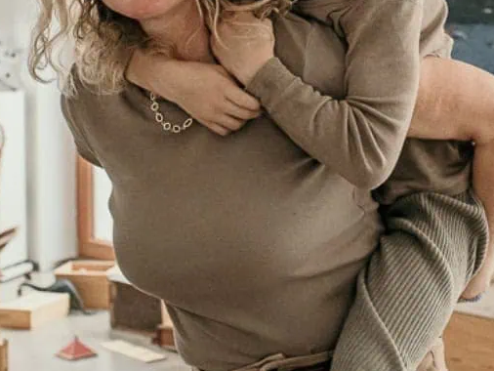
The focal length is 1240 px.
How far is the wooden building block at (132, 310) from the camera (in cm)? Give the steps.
Endpoints: (124, 281), (124, 331)
Actual size ≈ 22.9 cm
Size in the image = 331 − 281 = 50 px
Depth = focal length × actual size ÷ size in the image = 1240 × 22.9 ÷ 50 = 567.9 cm
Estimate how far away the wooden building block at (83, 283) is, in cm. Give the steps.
Endpoints: (53, 271), (109, 271)
Actual size ≈ 28.1 cm
Size in the image = 109 − 53 = 56 px
Depth = focal length × actual size ÷ size in the image = 1240 × 28.1 ÷ 56 = 622.2 cm
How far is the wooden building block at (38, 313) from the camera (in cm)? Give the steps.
Endpoints: (0, 311), (69, 311)
Actual size ≈ 33.7 cm
Size in the image = 69 − 0 = 69 px
Depth = focal length × actual size ÷ size in the image = 1240 × 33.7 ÷ 69 = 605.6 cm
